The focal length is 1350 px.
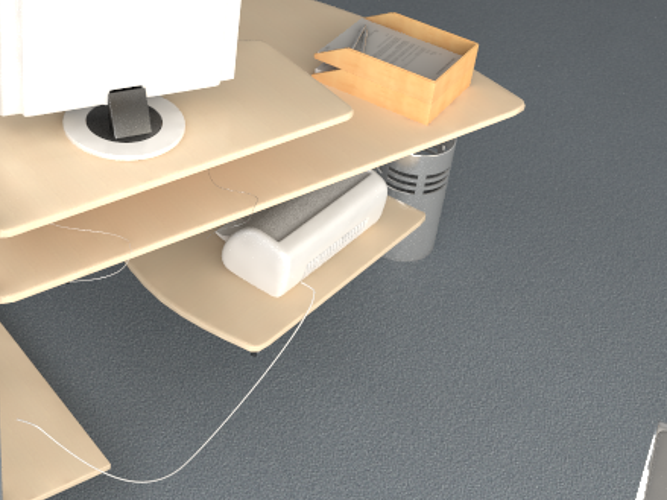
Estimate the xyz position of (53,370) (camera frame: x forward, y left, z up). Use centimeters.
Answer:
(336, 71, -30)

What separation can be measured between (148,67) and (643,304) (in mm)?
1817

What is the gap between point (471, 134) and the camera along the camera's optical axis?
14.6 feet

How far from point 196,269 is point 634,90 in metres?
2.10

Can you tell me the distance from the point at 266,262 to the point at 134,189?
728mm

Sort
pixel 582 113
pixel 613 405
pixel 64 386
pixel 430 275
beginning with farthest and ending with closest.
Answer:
pixel 582 113 > pixel 430 275 > pixel 613 405 > pixel 64 386

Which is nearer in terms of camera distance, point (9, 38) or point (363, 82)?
point (9, 38)

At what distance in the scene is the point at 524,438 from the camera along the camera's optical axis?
3396 mm

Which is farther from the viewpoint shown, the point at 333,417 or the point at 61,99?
the point at 333,417

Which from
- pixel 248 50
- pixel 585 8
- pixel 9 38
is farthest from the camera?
pixel 585 8

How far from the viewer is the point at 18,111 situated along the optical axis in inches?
101

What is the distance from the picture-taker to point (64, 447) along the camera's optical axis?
283 cm

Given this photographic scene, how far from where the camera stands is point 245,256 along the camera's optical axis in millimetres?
3235

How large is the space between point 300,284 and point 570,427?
769 mm

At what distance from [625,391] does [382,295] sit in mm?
680

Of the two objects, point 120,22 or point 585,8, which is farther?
point 585,8

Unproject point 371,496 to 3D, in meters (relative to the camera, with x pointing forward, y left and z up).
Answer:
(3.18, -0.09, -0.57)

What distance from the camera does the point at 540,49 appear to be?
16.2ft

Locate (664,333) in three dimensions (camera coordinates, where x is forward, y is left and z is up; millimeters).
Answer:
(3779, -891, -225)

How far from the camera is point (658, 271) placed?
13.1 feet

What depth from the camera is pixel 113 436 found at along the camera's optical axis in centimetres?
321

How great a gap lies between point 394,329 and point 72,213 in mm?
1388

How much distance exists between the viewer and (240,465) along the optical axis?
320 centimetres
